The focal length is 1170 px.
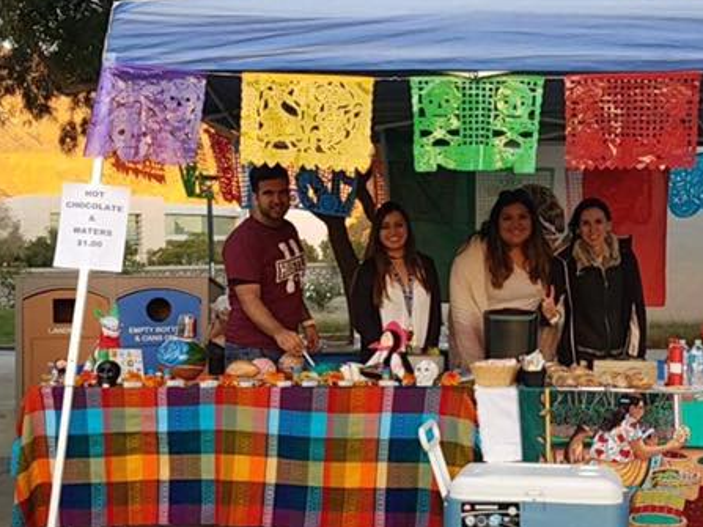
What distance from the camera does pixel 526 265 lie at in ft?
19.5

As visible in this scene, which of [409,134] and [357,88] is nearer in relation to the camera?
[357,88]

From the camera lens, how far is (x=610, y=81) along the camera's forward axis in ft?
14.7

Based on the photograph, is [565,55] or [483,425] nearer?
[565,55]

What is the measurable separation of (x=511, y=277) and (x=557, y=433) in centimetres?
113

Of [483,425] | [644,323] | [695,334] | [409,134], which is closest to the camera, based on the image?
[483,425]

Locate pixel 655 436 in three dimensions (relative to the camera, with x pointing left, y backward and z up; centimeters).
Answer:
(-130, -496, -74)

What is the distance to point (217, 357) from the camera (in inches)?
231

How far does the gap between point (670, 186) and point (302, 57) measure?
3.41m

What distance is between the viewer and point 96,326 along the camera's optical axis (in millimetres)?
8361

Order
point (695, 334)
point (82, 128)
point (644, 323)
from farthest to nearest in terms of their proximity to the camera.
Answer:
point (695, 334), point (82, 128), point (644, 323)

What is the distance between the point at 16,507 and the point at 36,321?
2.66 meters

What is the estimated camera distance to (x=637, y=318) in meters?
6.14

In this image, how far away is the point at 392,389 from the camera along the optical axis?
513cm

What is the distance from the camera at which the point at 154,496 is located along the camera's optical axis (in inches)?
208

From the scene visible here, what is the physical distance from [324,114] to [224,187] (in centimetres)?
302

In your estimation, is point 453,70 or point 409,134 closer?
point 453,70

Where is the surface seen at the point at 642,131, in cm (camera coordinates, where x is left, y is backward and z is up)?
(-114, -450, 52)

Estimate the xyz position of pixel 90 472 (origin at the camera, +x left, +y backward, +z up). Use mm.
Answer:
(1133, -5265, -910)

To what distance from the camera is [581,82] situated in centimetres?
451

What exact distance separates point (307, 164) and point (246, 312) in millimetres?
1512

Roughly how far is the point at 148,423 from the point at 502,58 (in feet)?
7.41

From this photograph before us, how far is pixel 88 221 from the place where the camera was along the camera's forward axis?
162 inches
